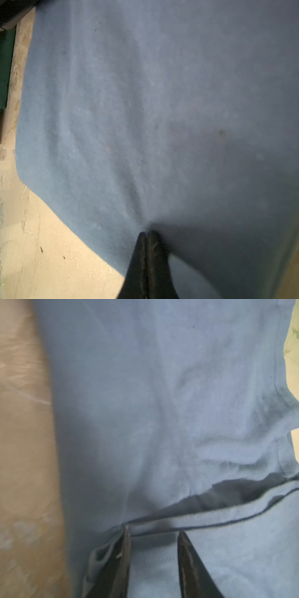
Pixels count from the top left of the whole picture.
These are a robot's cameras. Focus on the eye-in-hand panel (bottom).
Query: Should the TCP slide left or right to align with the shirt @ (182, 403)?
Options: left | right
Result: right
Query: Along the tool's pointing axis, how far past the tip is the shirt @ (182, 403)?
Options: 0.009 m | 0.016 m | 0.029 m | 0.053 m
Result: 0.053 m
